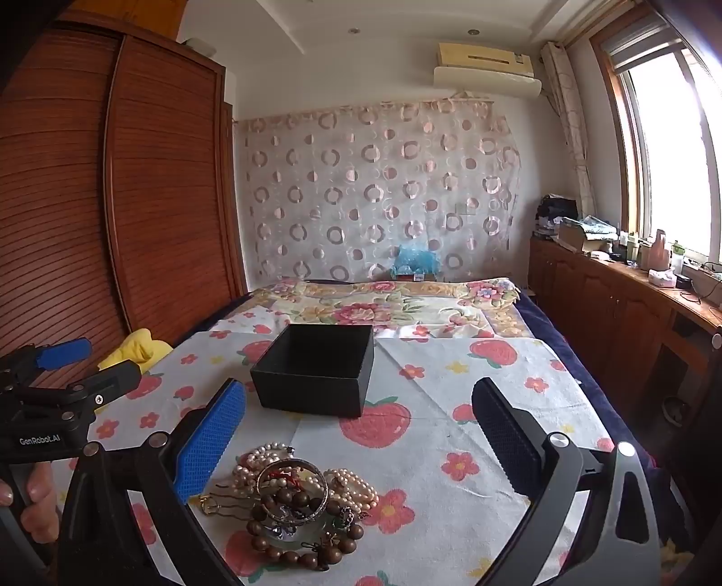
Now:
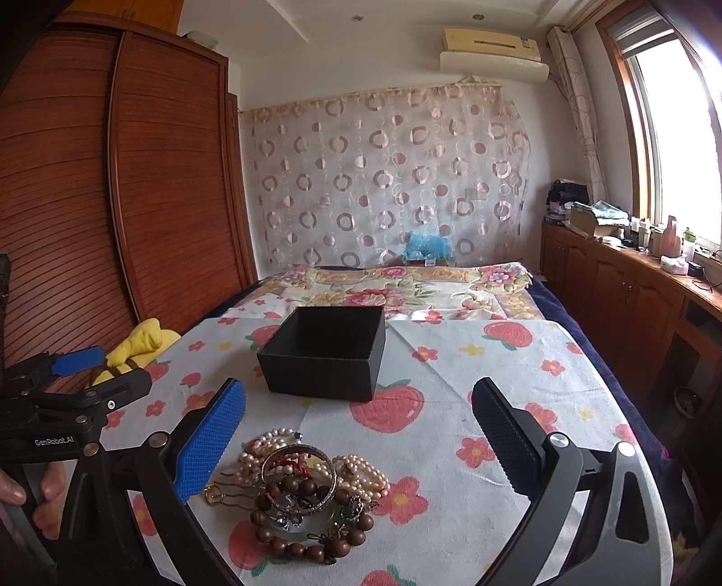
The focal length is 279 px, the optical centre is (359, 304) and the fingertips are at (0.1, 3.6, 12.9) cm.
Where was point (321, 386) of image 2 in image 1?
[311, 403]
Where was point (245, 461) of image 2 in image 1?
[240, 474]
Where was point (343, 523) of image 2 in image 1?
[335, 532]
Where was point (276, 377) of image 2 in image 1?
[268, 393]
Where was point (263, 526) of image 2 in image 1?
[259, 535]
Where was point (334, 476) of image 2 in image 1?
[325, 488]
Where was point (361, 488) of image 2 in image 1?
[351, 500]
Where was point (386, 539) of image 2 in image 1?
[376, 547]
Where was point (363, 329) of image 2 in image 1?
[352, 348]
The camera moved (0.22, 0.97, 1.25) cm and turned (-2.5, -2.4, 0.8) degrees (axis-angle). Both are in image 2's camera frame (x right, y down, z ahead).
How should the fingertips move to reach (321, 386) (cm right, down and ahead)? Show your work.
Match in image 1: (311, 403)
Lens distortion: small
With the camera's turn undone = (311, 403) rotated by (2.5, 2.4, -0.8) degrees = (325, 389)
Parallax in x = 325 - 321 = 4 px, too small to triangulate
Depth: about 29.1 cm
Right of the camera: about -4.2 cm
Down from the camera: about 9.0 cm
From the fingertips = (right, down, depth) - fingertips = (-4.2, 9.0, 29.1) - (0.1, 3.6, 12.9) = (-4.3, 5.4, 16.2) cm
Between the fingers? no
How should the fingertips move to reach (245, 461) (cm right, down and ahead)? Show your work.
Match in image 1: (240, 474)
Lens distortion: too large to triangulate
Depth: about 20.1 cm
Right of the camera: about -10.0 cm
Down from the camera: about 13.8 cm
From the fingertips = (right, down, depth) - fingertips = (-10.0, 13.8, 20.1) - (0.1, 3.6, 12.9) = (-10.1, 10.2, 7.2) cm
Between the fingers? no
